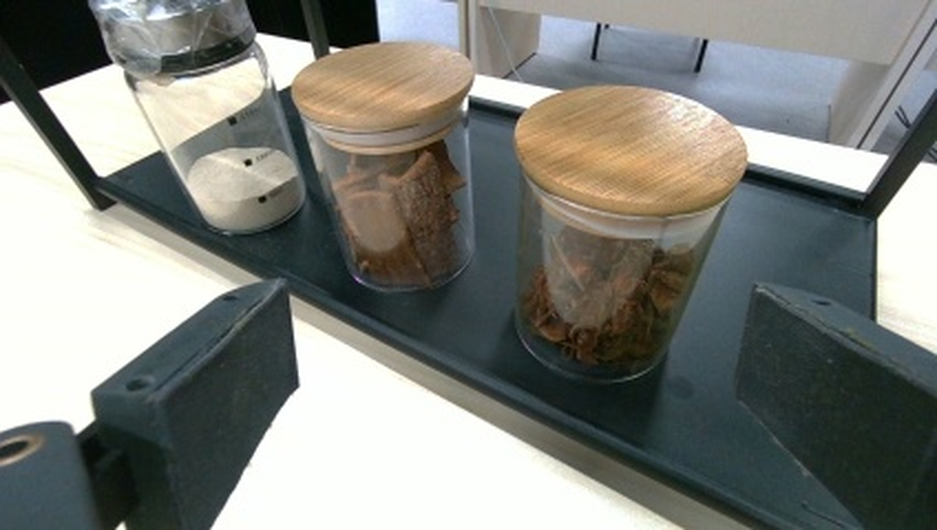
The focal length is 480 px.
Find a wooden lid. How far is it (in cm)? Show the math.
Location: (626, 149)
Edges: (518, 151), (745, 151)
Size in pixels = 745 - 518 = 227 px
Real size ≈ 6.5 cm
Depth = focal length × real size / size in pixels = 480 × 6.5 / 227 = 13.7 cm
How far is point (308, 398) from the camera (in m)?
0.19
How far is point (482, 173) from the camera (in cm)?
28.7
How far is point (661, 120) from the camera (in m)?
0.15
